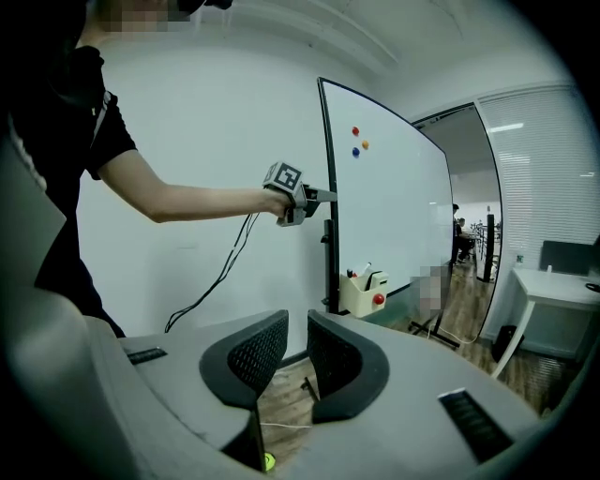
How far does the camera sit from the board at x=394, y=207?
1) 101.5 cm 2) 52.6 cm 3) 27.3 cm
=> 2
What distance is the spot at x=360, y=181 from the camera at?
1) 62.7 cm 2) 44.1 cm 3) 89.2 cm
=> 2
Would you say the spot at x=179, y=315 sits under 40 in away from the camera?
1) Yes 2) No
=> 1
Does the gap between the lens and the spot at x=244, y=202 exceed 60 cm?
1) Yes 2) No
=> 2
